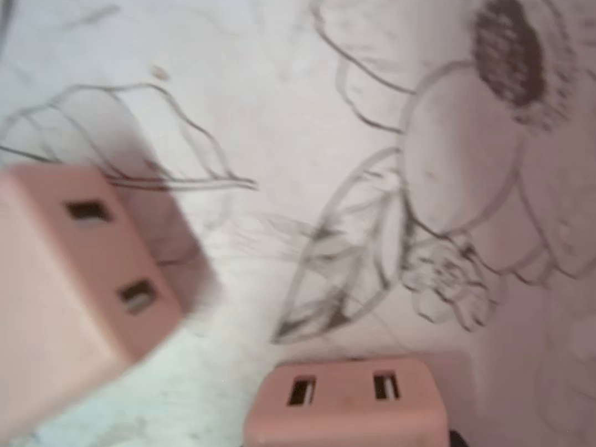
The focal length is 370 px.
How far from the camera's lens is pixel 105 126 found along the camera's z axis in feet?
0.31

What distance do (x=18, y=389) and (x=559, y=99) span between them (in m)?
0.12

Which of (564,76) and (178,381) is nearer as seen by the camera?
(564,76)

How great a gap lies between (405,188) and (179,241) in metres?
0.06

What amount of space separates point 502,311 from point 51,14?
12.0cm

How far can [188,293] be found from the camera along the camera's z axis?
95 millimetres

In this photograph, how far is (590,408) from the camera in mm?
84

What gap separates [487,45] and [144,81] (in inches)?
3.01

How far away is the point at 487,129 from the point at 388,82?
0.081 feet

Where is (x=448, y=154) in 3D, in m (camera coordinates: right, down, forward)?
(0.035, -0.015, 0.083)

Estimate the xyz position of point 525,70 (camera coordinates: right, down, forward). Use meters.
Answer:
(0.051, -0.032, 0.079)

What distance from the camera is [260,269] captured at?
0.301 feet

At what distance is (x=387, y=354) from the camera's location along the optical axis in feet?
0.29

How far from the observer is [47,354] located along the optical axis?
72 mm

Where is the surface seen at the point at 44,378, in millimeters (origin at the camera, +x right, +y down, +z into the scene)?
(-44, 26, 72)

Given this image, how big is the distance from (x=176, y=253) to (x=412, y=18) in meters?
0.07

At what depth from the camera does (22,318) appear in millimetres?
71

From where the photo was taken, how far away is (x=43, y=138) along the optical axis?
3.76 inches

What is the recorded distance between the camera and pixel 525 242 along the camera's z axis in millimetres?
82
